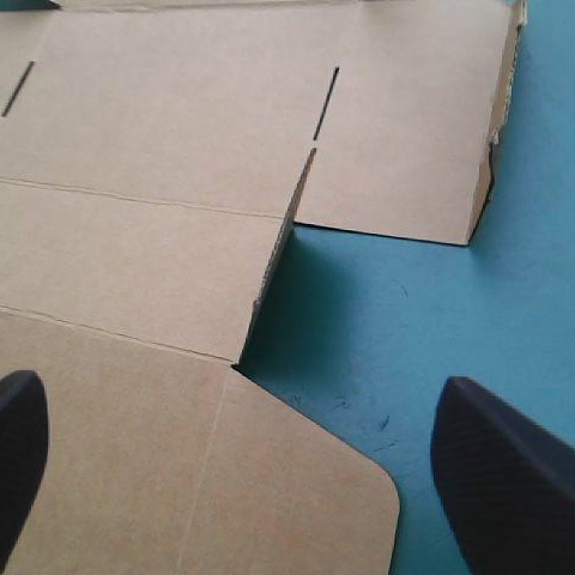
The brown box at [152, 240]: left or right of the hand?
left
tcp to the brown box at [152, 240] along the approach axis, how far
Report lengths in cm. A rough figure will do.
27
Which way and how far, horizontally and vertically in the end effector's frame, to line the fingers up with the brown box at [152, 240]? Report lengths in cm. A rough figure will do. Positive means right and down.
(-6, 5)
